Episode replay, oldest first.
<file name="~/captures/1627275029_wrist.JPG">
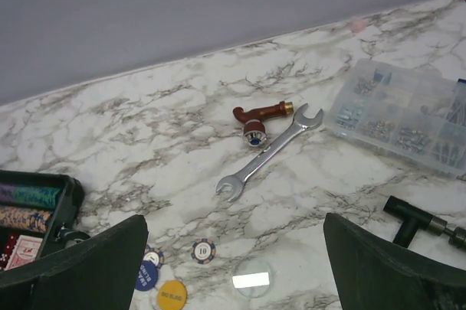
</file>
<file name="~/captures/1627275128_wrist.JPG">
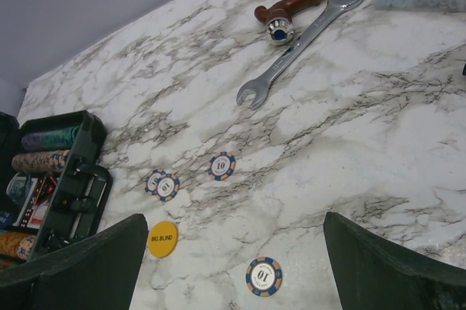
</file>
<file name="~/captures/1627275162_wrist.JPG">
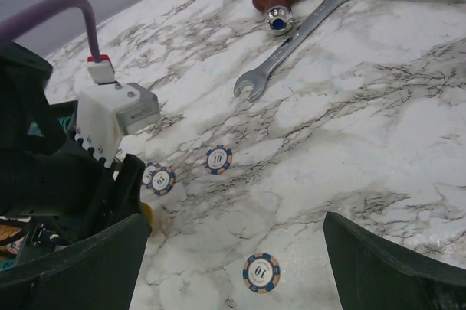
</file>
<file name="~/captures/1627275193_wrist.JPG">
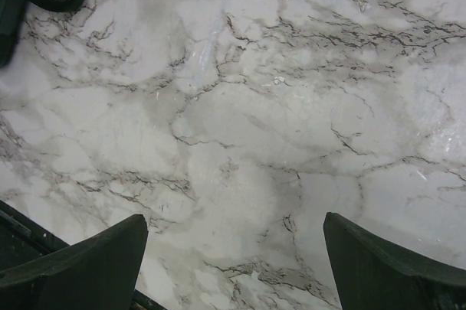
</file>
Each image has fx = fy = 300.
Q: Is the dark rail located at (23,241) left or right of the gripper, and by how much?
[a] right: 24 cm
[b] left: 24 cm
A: [b] left: 24 cm
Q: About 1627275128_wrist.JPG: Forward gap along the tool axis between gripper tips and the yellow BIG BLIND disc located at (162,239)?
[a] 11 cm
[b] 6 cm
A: [a] 11 cm
